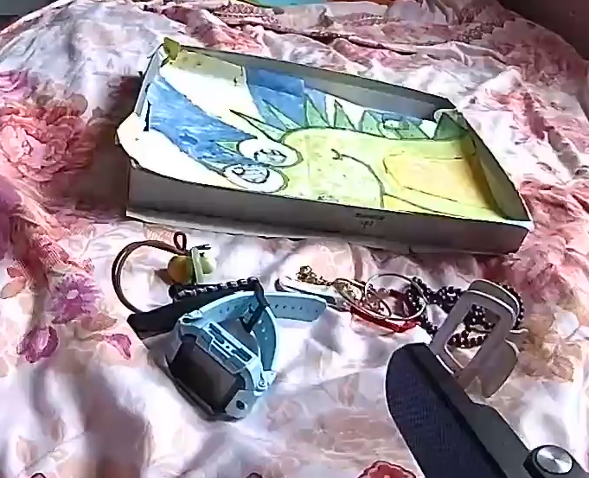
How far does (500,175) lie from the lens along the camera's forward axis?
507 mm

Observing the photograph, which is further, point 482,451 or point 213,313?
point 213,313

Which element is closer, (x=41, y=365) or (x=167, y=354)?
(x=41, y=365)

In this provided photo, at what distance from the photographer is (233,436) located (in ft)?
0.718

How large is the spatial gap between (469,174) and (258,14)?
1025mm

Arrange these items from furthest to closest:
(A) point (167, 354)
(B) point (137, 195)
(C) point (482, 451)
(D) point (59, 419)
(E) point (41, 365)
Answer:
(B) point (137, 195)
(A) point (167, 354)
(E) point (41, 365)
(D) point (59, 419)
(C) point (482, 451)

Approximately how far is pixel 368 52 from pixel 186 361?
109.7 cm

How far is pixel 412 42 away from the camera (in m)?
1.392

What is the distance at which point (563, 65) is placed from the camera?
124.0 cm

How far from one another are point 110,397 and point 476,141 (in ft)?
1.535

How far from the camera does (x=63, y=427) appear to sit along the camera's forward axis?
0.214 metres

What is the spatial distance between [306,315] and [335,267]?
5.9 centimetres

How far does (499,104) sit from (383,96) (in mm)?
423

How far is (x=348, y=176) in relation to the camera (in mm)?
481

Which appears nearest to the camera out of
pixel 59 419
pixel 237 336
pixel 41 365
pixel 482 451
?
pixel 482 451

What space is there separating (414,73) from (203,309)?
34.50 inches

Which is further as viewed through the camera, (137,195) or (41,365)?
(137,195)

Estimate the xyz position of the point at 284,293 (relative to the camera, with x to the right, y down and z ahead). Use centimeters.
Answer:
(-0.5, 3.2, 31.5)

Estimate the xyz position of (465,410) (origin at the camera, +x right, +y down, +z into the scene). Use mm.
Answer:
(32, 30, 88)

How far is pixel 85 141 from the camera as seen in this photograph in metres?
0.440

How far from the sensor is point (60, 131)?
450mm

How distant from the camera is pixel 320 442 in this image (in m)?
0.225

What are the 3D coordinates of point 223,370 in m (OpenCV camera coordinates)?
(-0.032, 0.062, 0.246)
